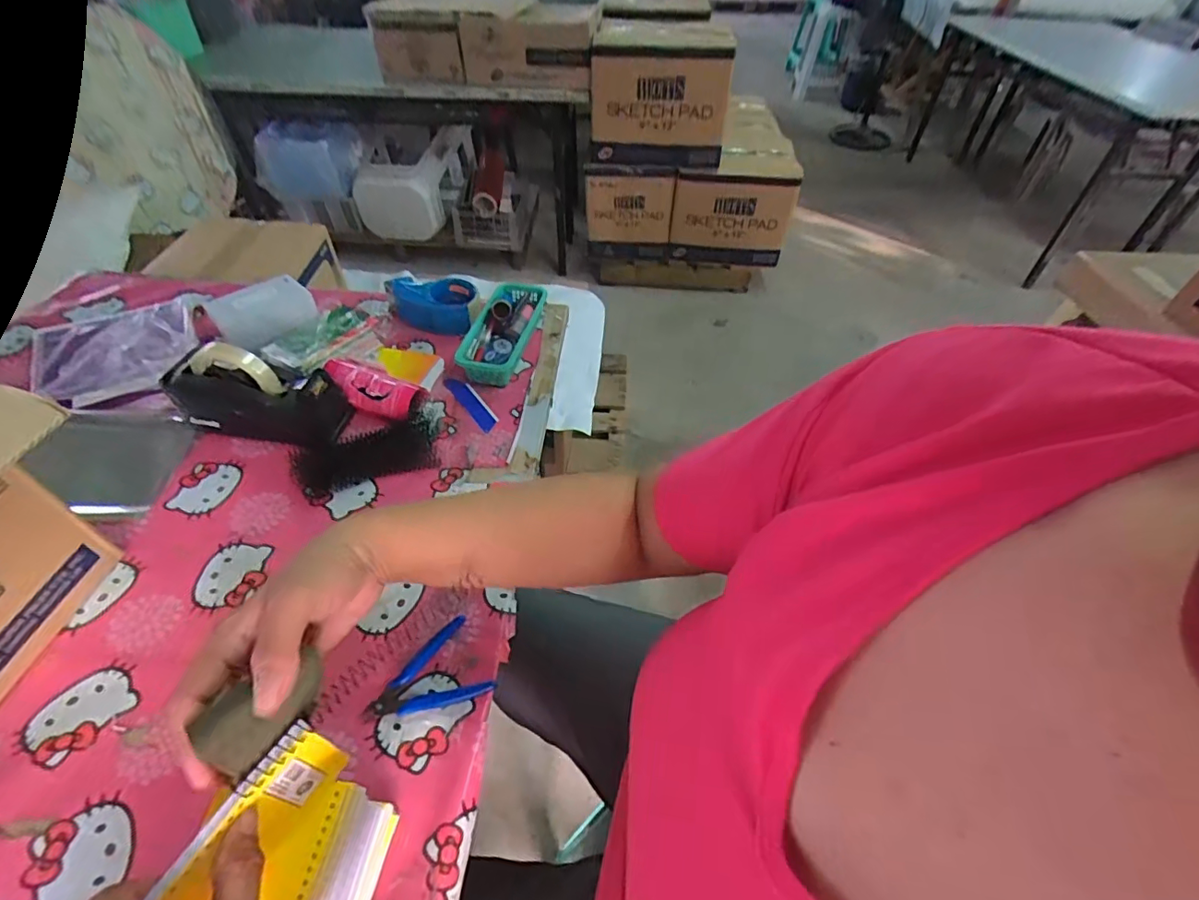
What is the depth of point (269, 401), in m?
0.661
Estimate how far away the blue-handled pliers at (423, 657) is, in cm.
52.8
